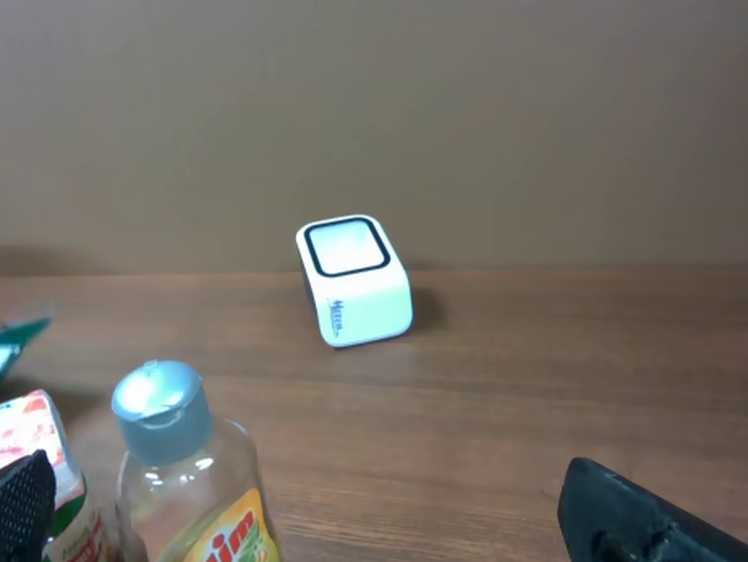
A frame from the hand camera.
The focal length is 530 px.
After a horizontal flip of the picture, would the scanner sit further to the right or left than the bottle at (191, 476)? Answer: Left.
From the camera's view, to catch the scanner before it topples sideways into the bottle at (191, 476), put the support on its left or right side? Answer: Left.
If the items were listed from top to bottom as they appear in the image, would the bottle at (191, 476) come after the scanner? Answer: Yes.
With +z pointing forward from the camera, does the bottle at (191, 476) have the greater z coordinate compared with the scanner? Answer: No.
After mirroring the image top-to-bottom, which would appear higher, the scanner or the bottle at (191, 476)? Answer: The bottle.
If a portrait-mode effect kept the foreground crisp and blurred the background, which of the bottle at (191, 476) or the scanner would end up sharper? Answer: The bottle.
